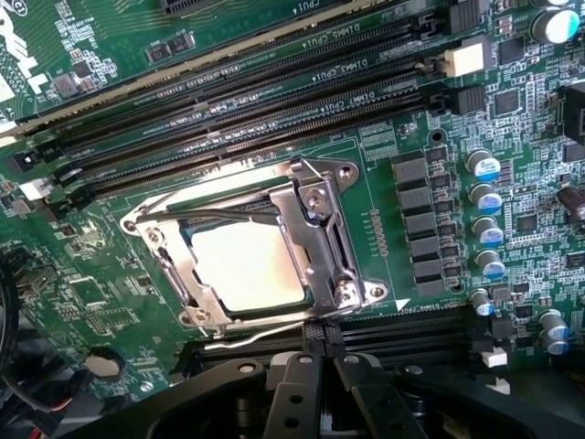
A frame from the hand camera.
I want to know how far the surface at (562, 226) is from the camera. A rough figure will do.
Answer: approximately 13 centimeters
What distance separates the surface at (483, 285) from the camera? A rough figure will do.
Answer: approximately 15 centimeters
Checking: how far is the surface at (71, 288) from my camera right now? A rough figure will do.
Answer: approximately 18 centimeters
Depth difference? the surface at (213, 334) vs. the surface at (550, 295). A rough figure will do.
Answer: approximately 4 centimeters
From where this photo was taken, how far away is the surface at (260, 46)? A rough figure will do.
Answer: approximately 11 centimeters
Tell me how far into the scene the surface at (539, 230) sits, measured from the camera. A rough figure will do.
Answer: approximately 13 centimeters
Checking: how far is the surface at (550, 295) from the surface at (483, 285)? A rough figure will do.
Answer: approximately 3 centimeters
